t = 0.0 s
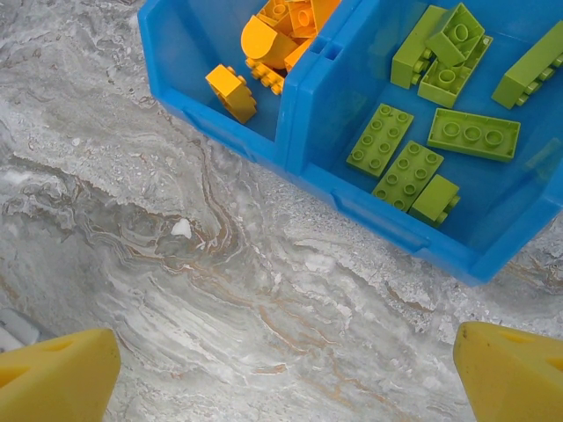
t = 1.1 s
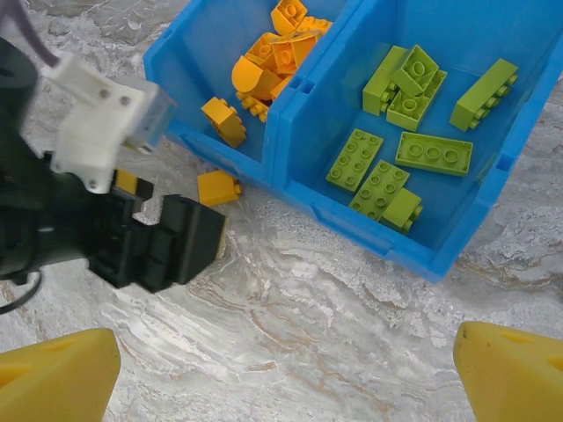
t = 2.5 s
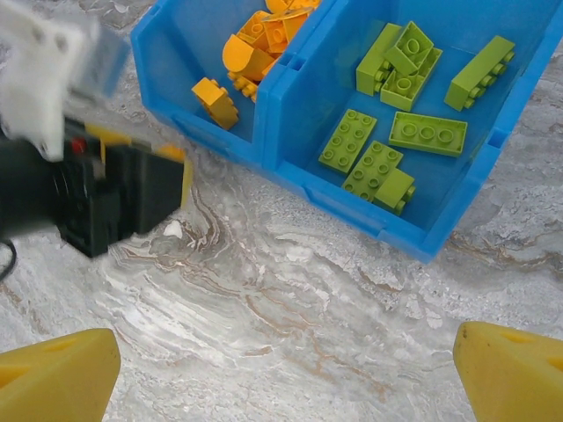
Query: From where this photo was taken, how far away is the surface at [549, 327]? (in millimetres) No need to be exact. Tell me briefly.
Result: The camera is 259 mm from the surface at [549, 327].
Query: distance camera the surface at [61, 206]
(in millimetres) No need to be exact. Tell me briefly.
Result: It's 196 mm away.
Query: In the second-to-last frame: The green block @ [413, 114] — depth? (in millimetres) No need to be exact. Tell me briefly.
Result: Depth: 335 mm.
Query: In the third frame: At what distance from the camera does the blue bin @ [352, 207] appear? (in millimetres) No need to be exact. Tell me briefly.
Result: Looks like 266 mm.
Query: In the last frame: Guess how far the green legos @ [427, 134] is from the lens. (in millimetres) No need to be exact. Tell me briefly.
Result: Roughly 316 mm from the viewpoint.
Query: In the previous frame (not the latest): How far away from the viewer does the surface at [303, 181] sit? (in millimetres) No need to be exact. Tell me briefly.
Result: It's 316 mm away.
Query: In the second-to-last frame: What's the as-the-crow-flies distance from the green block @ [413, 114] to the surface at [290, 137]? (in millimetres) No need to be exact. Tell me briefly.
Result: About 150 mm apart.
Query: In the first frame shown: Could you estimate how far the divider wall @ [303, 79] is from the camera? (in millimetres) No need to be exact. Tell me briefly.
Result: 210 mm.
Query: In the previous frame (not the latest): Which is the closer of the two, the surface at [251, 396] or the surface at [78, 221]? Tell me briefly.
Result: The surface at [78, 221] is closer.
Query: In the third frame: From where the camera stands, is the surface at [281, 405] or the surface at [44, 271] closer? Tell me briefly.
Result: The surface at [281, 405], by the look of it.
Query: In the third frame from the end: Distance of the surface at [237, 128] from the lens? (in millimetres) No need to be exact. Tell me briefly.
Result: Depth: 277 mm.
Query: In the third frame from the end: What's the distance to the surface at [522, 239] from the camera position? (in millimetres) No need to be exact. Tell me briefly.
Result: Somewhere near 176 mm.
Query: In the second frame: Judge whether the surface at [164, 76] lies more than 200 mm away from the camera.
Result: Yes.
